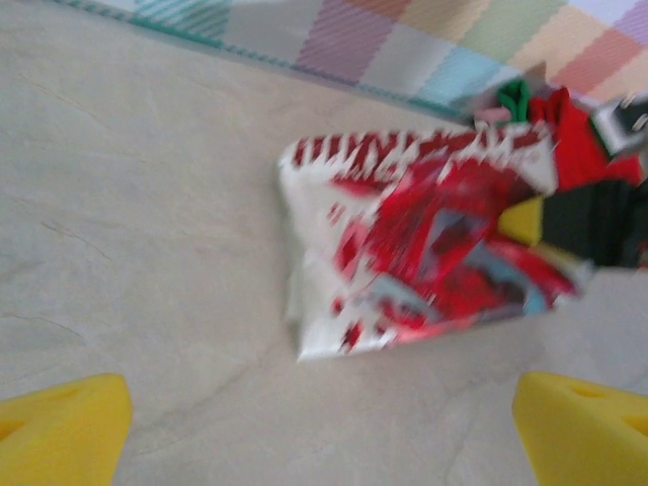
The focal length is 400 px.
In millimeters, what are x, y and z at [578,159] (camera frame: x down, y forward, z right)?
(-109, 503, 333)

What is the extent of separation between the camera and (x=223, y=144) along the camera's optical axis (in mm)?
358

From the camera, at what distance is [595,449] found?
68 mm

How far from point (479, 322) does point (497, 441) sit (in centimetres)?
12.7

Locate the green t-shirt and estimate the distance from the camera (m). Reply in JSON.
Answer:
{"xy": [514, 95], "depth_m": 0.537}

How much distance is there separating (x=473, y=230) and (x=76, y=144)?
0.315 m

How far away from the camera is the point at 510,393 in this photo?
14.86 inches

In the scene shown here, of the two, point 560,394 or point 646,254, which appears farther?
point 646,254

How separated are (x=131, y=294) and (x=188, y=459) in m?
0.113

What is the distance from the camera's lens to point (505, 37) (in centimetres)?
47.5

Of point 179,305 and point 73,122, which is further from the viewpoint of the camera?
point 73,122

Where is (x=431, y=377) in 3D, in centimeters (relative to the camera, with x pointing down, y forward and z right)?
(11.6, 34.6, 9.9)

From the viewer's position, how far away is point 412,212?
12.77 inches

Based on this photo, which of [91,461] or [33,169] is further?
[33,169]

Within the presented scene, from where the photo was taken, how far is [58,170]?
284 mm

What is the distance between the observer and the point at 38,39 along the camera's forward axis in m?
0.323

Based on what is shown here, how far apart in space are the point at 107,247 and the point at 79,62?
17.3cm

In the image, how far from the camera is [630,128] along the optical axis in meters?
0.286
